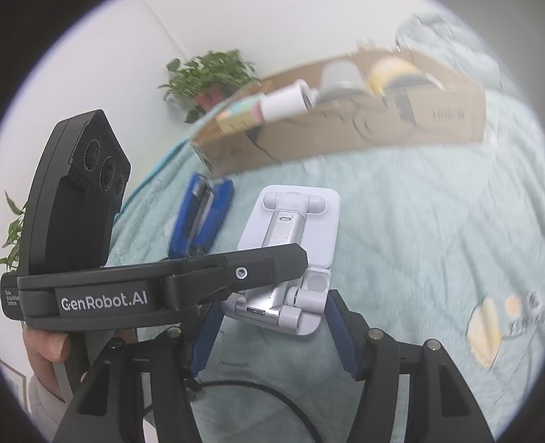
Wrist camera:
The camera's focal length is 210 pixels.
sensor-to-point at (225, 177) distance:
13.0 inches.
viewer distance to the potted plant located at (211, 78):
27.3 inches.
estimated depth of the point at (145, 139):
29.6 inches.
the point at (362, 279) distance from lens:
5.5 inches.
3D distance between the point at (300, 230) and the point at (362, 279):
2.3 inches.
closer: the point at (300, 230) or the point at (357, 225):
The point at (300, 230).
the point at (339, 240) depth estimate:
6.6 inches.
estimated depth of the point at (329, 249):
5.3 inches.
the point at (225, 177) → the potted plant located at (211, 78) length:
28.1 inches.
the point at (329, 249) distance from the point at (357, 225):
1.9 inches.
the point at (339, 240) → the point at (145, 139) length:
38.2 inches.
